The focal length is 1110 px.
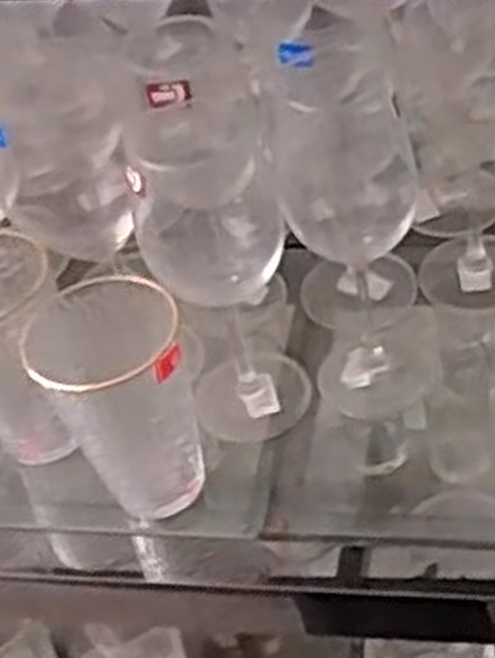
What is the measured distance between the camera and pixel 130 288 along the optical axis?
0.62 meters

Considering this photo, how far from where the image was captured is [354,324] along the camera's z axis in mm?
755

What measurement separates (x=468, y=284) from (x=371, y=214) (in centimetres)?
10.6

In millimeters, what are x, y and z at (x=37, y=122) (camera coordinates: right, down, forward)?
(-140, -139, 774)

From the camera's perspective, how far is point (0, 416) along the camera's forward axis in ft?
2.18

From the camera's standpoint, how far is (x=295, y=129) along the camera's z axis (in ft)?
2.49

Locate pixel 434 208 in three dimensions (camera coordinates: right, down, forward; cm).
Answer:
(13.6, -8.7, 79.5)

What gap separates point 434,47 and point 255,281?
0.26 m

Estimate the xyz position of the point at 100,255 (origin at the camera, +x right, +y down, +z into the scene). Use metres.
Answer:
(-0.082, -0.042, 0.647)

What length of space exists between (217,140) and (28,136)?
0.417 feet

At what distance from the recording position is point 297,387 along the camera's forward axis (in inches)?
28.24

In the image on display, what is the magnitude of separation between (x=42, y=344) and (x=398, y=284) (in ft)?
0.82

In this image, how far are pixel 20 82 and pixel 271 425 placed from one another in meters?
0.32

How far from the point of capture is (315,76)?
737 mm

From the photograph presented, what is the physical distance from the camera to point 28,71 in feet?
2.70

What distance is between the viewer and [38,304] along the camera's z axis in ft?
1.99

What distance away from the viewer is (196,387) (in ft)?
2.38
